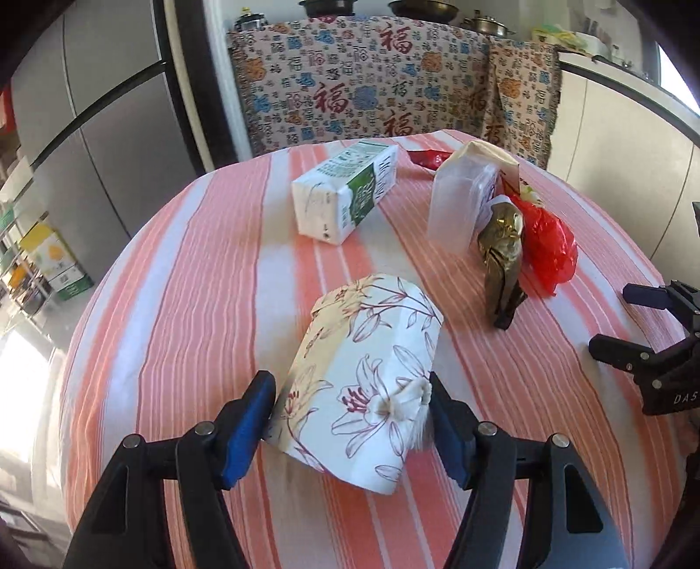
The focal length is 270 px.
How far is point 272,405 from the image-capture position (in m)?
0.100

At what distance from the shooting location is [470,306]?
14.6 cm

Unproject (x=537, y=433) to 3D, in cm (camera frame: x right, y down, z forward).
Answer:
(9.3, 6.4, 9.2)

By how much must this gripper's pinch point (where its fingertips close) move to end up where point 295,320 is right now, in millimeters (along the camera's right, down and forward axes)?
(-27, -23, 18)

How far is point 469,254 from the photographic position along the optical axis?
175 millimetres

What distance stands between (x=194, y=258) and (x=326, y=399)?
17.8 cm

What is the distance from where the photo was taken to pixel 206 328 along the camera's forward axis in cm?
14.8

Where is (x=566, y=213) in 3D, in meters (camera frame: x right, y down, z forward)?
(0.250, -0.096, 0.212)

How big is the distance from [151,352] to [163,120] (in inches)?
35.14

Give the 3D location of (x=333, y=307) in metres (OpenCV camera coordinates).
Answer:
(-0.005, 0.003, 0.115)

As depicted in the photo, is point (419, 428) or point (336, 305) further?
point (336, 305)

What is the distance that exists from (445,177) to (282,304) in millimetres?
126

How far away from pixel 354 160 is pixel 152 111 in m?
0.884

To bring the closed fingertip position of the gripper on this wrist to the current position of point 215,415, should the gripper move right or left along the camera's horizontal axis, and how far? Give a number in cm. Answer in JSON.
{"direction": "left", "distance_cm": 6.4}

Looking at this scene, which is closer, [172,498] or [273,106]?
[172,498]

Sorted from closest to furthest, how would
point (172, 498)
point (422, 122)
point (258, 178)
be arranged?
1. point (172, 498)
2. point (258, 178)
3. point (422, 122)

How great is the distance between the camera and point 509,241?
124mm

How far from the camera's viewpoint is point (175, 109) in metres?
0.563

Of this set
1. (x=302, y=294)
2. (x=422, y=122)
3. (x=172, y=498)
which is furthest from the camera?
(x=422, y=122)

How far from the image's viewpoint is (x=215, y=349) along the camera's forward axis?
138mm

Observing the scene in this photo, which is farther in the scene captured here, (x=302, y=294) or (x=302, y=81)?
(x=302, y=81)

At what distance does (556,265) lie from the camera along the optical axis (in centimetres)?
13.2

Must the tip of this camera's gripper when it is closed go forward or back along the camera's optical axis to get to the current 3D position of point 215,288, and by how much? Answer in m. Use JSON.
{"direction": "forward", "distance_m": 0.040}

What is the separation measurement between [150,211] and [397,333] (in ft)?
3.646

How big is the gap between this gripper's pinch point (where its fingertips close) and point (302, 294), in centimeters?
5.5

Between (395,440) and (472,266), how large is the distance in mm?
133

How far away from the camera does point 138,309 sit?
0.163 metres
